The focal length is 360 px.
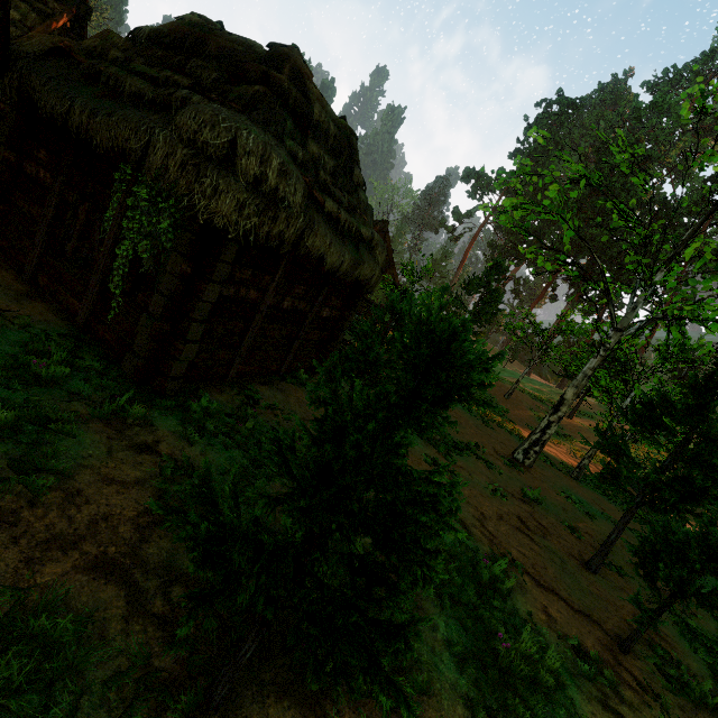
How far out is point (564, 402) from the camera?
43.9ft

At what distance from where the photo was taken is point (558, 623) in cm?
631

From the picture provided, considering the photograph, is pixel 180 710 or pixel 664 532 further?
pixel 664 532

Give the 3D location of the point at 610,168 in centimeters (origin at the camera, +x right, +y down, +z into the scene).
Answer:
(2784, -2102, 3969)

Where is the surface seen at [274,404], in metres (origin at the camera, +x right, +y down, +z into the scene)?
(-1.93, 1.04, 8.18)

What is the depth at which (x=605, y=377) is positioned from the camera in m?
13.9

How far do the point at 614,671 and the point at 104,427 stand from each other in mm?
8801

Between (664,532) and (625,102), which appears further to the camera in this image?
(625,102)

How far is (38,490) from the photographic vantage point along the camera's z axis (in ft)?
11.9

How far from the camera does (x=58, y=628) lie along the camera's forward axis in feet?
9.07

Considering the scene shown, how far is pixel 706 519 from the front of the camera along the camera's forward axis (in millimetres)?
6359

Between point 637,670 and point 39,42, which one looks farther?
point 39,42

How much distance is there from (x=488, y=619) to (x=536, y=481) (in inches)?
340

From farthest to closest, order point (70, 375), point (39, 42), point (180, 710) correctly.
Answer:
point (39, 42) > point (70, 375) > point (180, 710)

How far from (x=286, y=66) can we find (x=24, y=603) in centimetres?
830

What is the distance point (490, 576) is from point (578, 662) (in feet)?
5.06

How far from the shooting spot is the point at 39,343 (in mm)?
5723

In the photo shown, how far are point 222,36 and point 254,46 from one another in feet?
2.73

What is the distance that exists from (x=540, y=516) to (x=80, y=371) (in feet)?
39.0

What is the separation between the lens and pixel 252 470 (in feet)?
18.6

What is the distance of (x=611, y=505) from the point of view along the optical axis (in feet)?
47.8

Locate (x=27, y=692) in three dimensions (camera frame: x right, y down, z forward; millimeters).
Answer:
(-2265, 2281, 2453)

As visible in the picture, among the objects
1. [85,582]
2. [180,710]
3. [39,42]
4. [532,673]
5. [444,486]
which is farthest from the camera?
[39,42]
